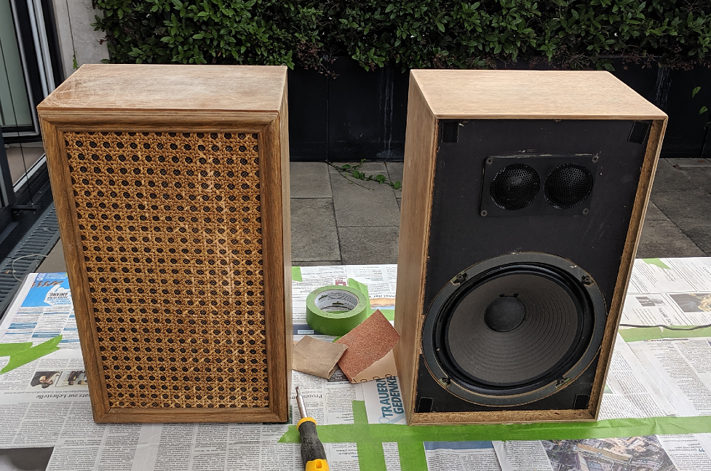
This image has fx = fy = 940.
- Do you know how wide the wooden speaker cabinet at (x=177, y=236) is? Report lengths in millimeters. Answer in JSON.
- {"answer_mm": 316}
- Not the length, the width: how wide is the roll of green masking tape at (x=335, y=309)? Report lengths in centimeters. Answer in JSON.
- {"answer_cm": 10.7}
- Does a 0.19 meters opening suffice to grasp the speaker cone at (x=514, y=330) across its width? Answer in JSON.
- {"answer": false}
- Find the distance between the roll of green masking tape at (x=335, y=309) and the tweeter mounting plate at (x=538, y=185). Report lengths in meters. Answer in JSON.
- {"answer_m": 0.529}
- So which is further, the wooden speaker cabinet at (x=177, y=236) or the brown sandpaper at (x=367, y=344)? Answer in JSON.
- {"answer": "brown sandpaper"}
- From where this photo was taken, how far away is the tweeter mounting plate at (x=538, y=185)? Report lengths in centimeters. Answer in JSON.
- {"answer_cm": 128.5}
